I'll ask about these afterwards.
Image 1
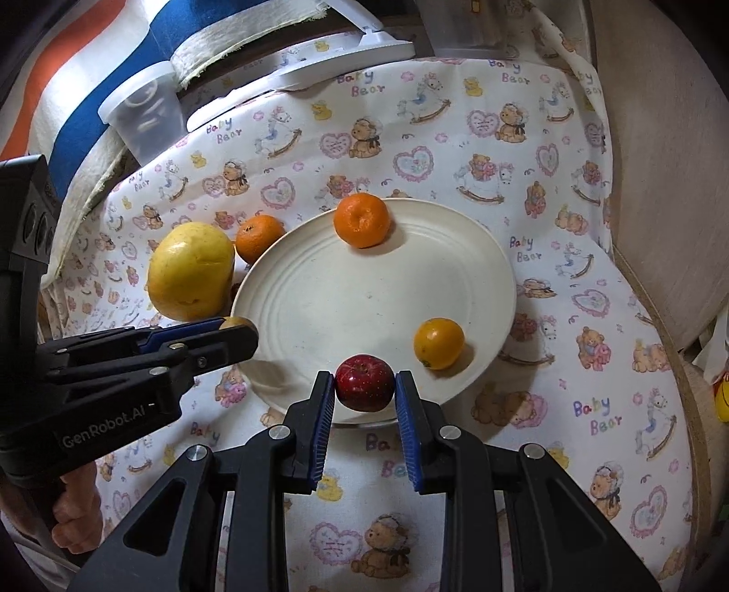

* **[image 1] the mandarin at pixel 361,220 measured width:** 0.048 m
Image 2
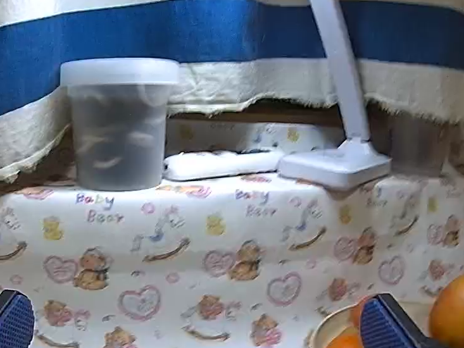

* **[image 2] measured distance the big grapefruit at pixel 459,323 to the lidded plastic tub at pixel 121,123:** 0.312 m
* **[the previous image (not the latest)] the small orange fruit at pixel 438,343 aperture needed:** 0.027 m
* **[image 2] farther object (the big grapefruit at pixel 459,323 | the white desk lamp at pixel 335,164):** The white desk lamp
